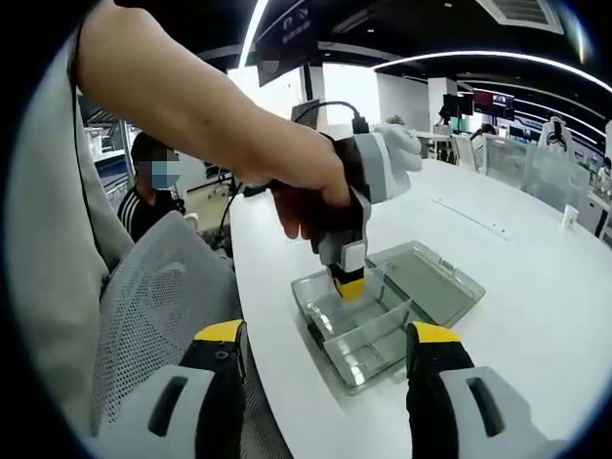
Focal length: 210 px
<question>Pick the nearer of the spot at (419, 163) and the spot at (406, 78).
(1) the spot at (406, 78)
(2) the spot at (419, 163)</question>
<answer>2</answer>
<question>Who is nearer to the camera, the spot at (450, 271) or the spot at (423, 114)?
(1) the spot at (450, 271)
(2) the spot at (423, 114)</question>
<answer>1</answer>
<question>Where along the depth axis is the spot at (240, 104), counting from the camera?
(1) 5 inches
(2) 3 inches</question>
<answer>1</answer>
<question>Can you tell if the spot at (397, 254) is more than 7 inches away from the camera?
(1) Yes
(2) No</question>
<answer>1</answer>
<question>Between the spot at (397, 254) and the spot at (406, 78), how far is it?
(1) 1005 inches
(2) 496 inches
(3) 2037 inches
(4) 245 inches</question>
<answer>4</answer>
